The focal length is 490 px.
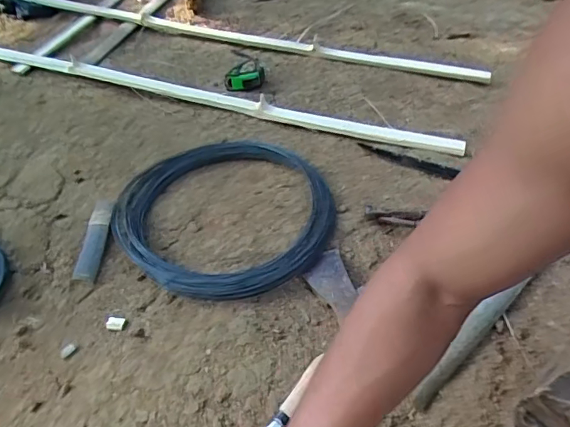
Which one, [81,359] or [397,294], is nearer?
[397,294]

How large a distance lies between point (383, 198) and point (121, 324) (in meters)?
0.427

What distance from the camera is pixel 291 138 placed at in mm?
903

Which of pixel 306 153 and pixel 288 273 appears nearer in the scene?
pixel 288 273

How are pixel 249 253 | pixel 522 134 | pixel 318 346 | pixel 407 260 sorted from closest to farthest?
pixel 522 134 < pixel 407 260 < pixel 318 346 < pixel 249 253

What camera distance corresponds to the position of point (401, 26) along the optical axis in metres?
1.215

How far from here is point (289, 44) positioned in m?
1.142

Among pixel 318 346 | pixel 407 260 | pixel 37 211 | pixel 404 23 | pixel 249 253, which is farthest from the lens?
pixel 404 23

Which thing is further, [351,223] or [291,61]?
[291,61]

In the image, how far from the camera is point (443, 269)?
13.61 inches

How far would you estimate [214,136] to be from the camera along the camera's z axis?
93.5cm

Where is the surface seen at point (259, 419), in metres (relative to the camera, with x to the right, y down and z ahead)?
(-0.029, 0.229, 0.546)

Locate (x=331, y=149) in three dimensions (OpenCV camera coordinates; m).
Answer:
(0.083, -0.115, 0.876)

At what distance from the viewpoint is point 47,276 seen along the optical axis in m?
0.724

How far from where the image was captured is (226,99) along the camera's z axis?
3.202ft

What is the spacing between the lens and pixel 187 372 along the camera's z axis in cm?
58.5

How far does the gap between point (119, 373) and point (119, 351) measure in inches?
1.33

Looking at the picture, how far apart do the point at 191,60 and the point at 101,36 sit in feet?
0.921

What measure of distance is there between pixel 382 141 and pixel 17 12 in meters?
1.124

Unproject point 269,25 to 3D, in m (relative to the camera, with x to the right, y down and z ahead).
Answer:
(-0.038, -0.462, 1.208)

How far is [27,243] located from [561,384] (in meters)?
0.741

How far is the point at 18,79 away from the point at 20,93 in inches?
2.47

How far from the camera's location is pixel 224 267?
0.691m
